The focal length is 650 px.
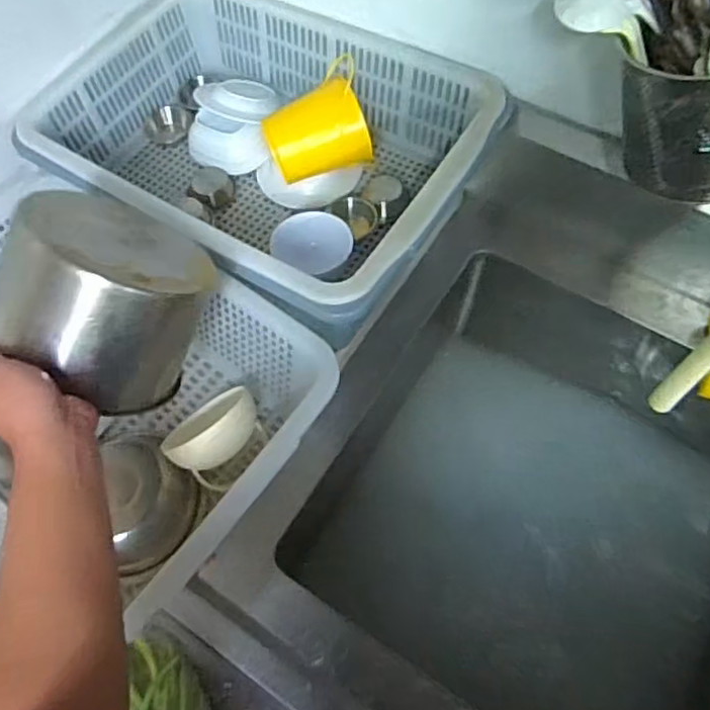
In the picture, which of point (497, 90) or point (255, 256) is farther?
point (497, 90)

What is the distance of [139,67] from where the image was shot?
87.8 centimetres

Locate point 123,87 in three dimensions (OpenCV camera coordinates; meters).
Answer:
(-0.321, -0.372, 0.871)

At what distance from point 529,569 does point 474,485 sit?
5.60 inches

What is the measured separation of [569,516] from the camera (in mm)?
1010

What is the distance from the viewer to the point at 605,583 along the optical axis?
97.1 centimetres

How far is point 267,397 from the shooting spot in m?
0.766

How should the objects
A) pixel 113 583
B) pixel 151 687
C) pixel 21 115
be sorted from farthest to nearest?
pixel 21 115 → pixel 151 687 → pixel 113 583

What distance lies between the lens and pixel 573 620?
3.126 feet

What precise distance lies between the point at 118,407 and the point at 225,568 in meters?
0.235

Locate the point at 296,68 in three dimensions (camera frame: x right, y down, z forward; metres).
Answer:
(-0.084, -0.411, 0.912)

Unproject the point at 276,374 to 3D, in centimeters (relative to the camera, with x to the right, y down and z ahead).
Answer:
(-9.1, 2.3, 74.3)

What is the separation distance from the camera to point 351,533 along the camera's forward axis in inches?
35.77

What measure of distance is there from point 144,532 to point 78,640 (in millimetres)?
265

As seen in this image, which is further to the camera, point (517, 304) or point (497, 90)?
point (517, 304)

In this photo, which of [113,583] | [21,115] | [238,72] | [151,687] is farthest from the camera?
[238,72]

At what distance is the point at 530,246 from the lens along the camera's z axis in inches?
34.99

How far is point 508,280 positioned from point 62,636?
81.3 cm

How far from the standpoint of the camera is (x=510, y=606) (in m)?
0.950

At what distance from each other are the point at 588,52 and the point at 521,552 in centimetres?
68.3

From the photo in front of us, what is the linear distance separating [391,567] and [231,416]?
0.386 meters

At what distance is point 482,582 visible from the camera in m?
0.952

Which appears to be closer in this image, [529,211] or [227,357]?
[227,357]
